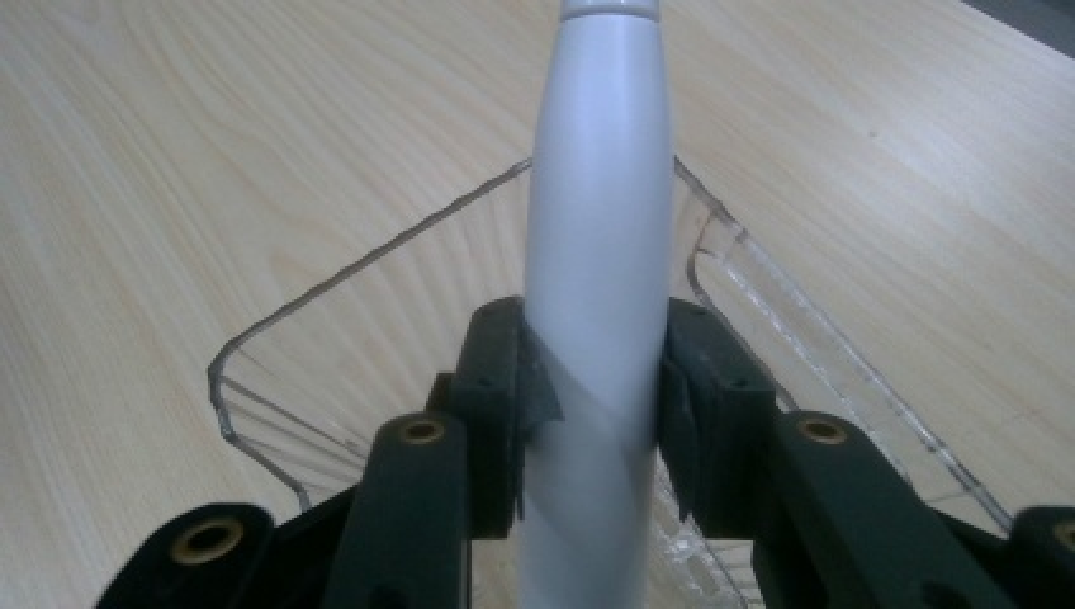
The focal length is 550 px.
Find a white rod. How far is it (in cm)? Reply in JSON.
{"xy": [599, 239], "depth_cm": 8.6}
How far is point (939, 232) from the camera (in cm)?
23.0
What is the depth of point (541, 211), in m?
0.09
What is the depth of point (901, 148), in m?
0.25
